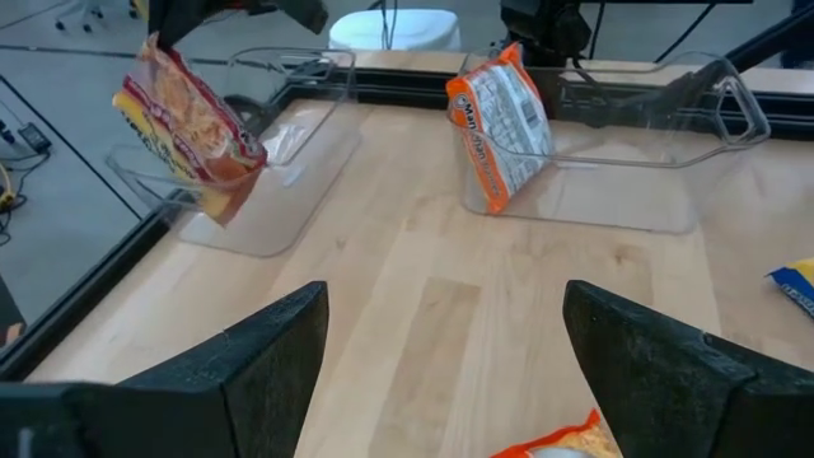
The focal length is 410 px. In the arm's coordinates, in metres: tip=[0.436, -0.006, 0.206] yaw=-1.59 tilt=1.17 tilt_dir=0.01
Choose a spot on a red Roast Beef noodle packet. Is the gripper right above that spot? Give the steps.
Red Roast Beef noodle packet: at (188, 125)
Spot straight below the gripper: below the image
Gap right in the image: about -0.182 m
Gap up in the image: about 0.215 m
Image right, in the arm's axes = (cos(yaw), sin(yaw)) = (cos(-1.59), sin(-1.59)) = (-0.019, -1.000)
Image up, in the arm's axes = (-sin(yaw), cos(yaw)) = (1.000, -0.019)
Move = gap right * image right + gap up * image up = -0.182 * (-0.019, -1.000) + 0.215 * (1.000, -0.019) = (0.218, 0.178) m
Target = tip + move = (0.436, -0.006) + (0.218, 0.178) = (0.654, 0.172) m
Length of the move = sqrt(0.218^2 + 0.178^2) = 0.281 m
Lined up (within 0.02 m)? 0.281 >= 0.02, so no
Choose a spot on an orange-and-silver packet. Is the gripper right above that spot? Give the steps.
Orange-and-silver packet: at (503, 127)
Spot straight below the gripper: below the image
Gap right in the image: about 0.071 m
Gap up in the image: about 0.299 m
Image right, in the arm's axes = (cos(yaw), sin(yaw)) = (cos(-1.59), sin(-1.59)) = (-0.019, -1.000)
Image up, in the arm's axes = (-sin(yaw), cos(yaw)) = (1.000, -0.019)
Move = gap right * image right + gap up * image up = 0.071 * (-0.019, -1.000) + 0.299 * (1.000, -0.019) = (0.298, -0.077) m
Target = tip + move = (0.436, -0.006) + (0.298, -0.077) = (0.734, -0.083) m
Length of the move = sqrt(0.298^2 + (-0.077)^2) = 0.308 m
Lined up (within 0.02 m)? 0.308 >= 0.02, so no
